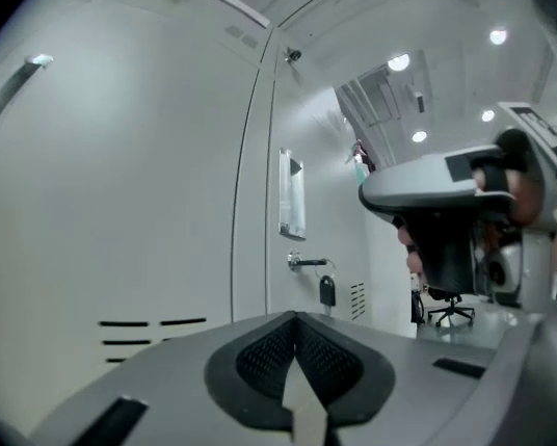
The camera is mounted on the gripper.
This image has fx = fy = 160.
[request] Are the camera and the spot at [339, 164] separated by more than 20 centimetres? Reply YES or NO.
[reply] YES
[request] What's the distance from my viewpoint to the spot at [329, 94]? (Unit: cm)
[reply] 46.8 centimetres or so.
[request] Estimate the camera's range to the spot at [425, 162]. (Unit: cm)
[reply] The camera is 6.5 centimetres from the spot at [425, 162].
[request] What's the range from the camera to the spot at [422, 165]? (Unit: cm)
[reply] Maybe 6.7 centimetres.
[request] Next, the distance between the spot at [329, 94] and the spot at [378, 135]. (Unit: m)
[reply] It's about 5.161 metres.
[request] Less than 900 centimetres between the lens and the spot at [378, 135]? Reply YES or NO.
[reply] YES
